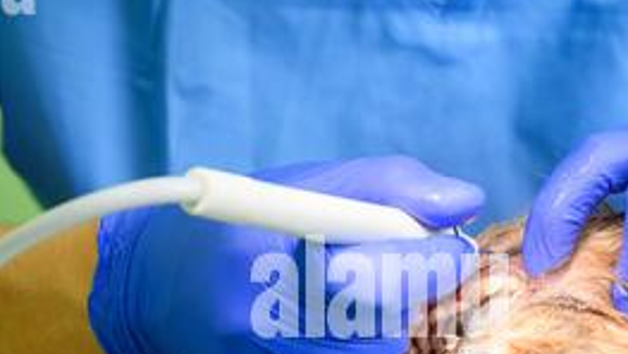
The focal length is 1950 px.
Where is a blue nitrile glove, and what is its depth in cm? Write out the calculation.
Location: (268, 312)
Edges: (96, 336), (469, 245)
Size in the image = sqrt((469 - 96)^2 + (336 - 245)^2) = 384 px
Actual size ≈ 15.3 cm
Depth = focal length * actual size / size in the image = 1950 * 15.3 / 384 = 77.7 cm
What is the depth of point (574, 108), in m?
0.957
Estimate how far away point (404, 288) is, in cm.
75.6
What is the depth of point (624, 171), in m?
0.821
